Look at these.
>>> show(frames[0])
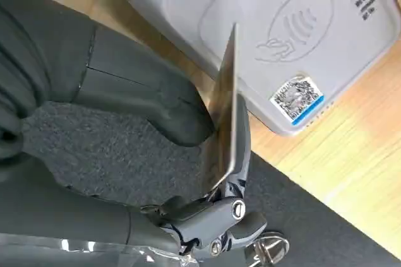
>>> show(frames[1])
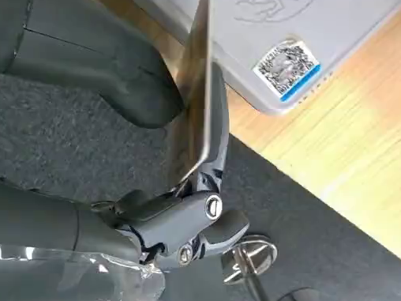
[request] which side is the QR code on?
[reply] right
